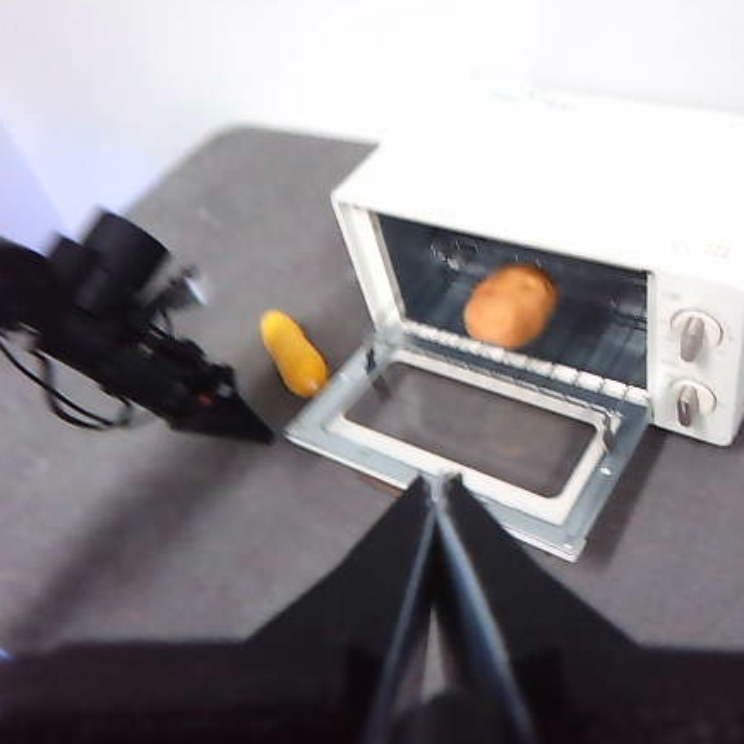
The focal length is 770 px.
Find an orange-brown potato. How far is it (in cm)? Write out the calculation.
Position in the image: (510, 306)
Edge pixels: (492, 342), (531, 265)
Apparent span = sqrt((531 - 492)^2 + (342 - 265)^2) = 86 px
True span ≈ 7.4 cm
Distance from the camera = focal length * true span / apparent span = 770 * 7.4 / 86 = 66.3 cm
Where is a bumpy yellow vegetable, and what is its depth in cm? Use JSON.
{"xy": [300, 366], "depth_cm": 77.9}
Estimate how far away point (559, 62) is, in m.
0.898
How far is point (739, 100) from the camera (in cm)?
83.2
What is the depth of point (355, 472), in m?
0.720
